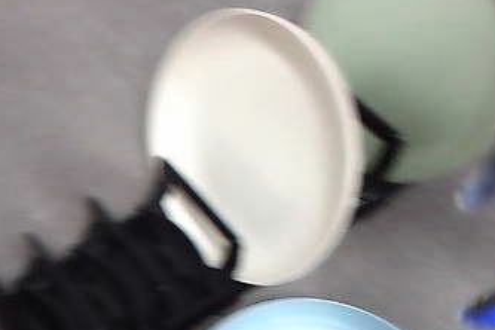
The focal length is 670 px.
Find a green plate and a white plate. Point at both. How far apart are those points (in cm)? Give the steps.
Green plate: pixel (419, 14), depth ≈ 53.7 cm
White plate: pixel (251, 112), depth ≈ 50.3 cm
Difference across the image ≈ 16.0 cm
Depth difference = 53.7 - 50.3 = 3.4 cm
Distance = √(difference across the image² + depth difference²) = √(16.0² + 3.4²) = 16.4 cm
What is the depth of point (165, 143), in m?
0.554
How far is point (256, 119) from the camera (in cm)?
50.3
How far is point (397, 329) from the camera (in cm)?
52.4
